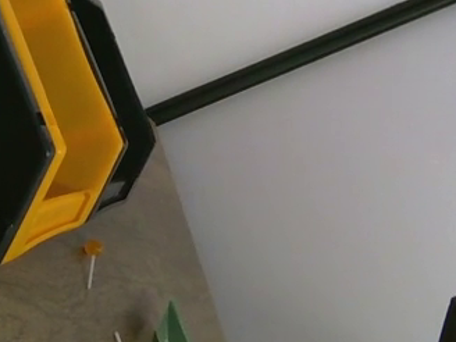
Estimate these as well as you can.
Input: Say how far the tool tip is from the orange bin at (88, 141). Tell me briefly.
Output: The gap is 28.8 centimetres.
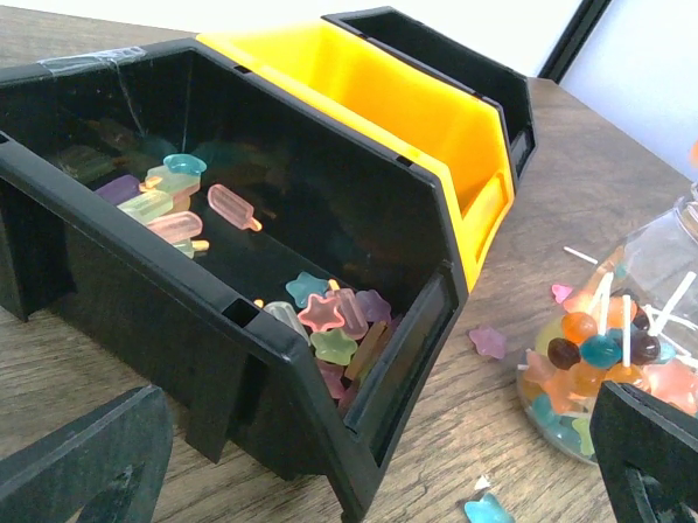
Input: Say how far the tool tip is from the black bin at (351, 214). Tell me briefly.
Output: The gap is 13.7 centimetres.
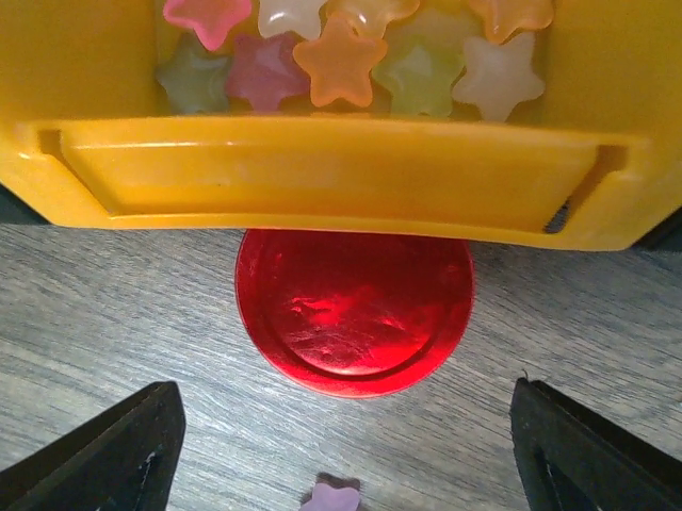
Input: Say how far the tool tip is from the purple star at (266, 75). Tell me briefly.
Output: The gap is 8.3 centimetres.
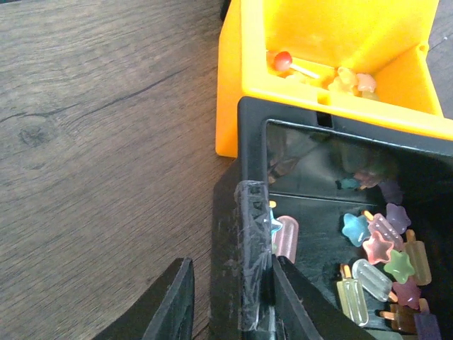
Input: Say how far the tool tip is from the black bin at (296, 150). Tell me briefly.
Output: The gap is 6.0 centimetres.
